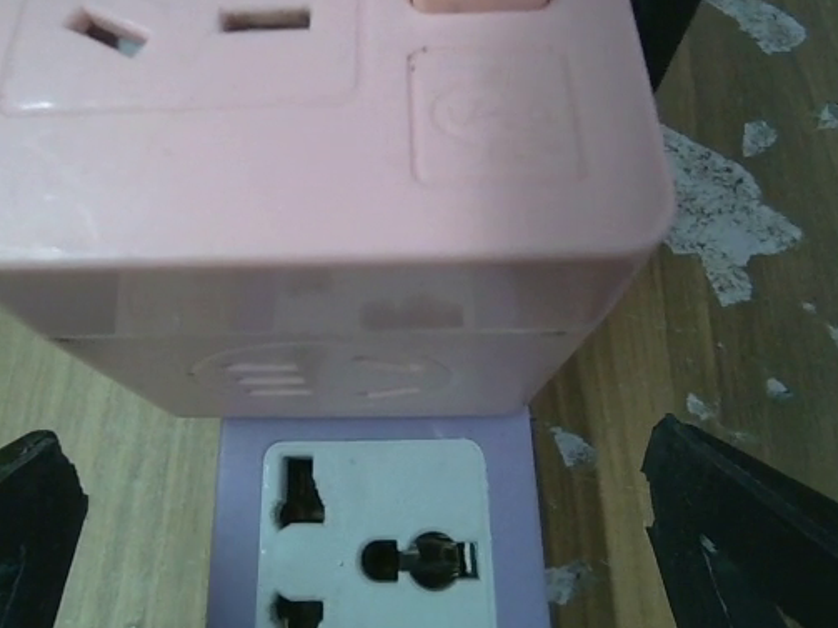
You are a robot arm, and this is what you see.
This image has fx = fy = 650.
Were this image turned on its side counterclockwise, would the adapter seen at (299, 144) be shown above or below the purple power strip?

below

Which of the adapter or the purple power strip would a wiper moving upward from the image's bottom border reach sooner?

the purple power strip

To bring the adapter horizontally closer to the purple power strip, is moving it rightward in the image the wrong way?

no

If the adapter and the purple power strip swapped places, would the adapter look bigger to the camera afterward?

no

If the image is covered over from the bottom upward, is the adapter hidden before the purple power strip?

no

